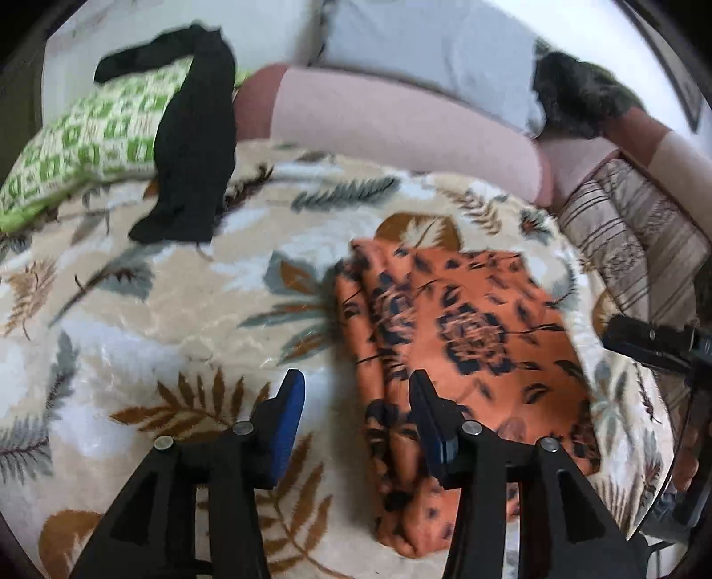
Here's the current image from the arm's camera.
1. Range to the spot at pixel (x=524, y=222) (cm)? No need to be exact. Format: JSON
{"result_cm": 49}
2. Range to the black garment at (x=192, y=147) (cm)? No need to be exact. Format: JSON
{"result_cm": 28}
3. Range to the leaf-patterned blanket at (x=156, y=321) (cm)? No need to be exact. Format: JSON
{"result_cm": 19}
4. Range to the pink bolster at (x=401, y=125) (cm)? No need to be exact. Format: JSON
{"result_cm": 43}
5. Range to the spot at pixel (x=315, y=116) (cm)? No need to be exact. Format: JSON
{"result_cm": 40}
